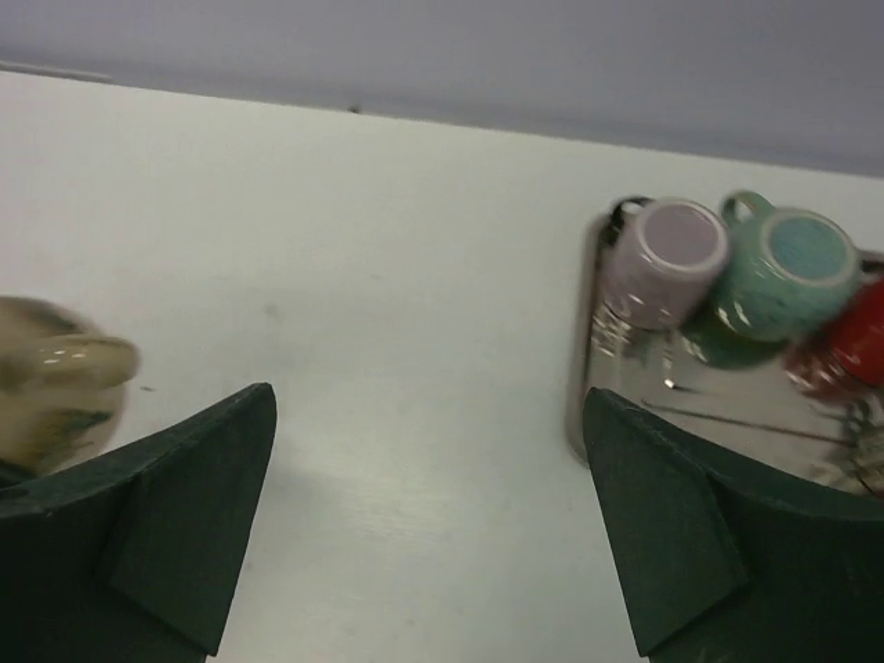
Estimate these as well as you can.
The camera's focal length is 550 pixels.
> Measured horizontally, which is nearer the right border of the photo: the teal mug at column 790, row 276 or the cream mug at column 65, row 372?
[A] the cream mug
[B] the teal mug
B
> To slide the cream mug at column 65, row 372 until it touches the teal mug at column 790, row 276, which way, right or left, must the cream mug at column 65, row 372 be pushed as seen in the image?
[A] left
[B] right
B
